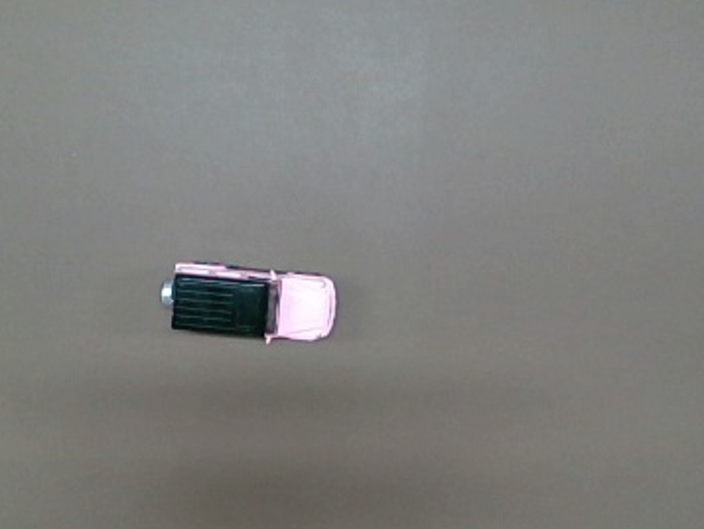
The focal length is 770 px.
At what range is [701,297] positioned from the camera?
62.8 cm

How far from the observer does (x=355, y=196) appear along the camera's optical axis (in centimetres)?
61.2

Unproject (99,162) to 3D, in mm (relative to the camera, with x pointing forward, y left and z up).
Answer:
(601, 197, 79)

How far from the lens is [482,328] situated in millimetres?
624

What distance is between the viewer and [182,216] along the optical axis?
1.994 feet

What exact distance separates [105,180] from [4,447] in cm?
23.6

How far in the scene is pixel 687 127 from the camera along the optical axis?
0.617 m

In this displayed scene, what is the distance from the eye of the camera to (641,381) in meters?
0.632

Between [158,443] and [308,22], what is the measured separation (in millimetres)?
355

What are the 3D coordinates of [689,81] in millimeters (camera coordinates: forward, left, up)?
(614, -264, 142)

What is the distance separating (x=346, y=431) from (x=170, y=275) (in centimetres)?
19.1

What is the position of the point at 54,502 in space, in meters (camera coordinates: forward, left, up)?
(0.620, 0.250, -0.199)

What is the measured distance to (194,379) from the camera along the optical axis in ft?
2.028

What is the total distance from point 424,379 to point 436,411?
29mm

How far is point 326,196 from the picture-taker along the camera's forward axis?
0.611 metres

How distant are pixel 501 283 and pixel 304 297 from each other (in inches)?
6.34

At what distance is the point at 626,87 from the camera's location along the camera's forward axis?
24.10 inches

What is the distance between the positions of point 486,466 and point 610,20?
36.8 centimetres
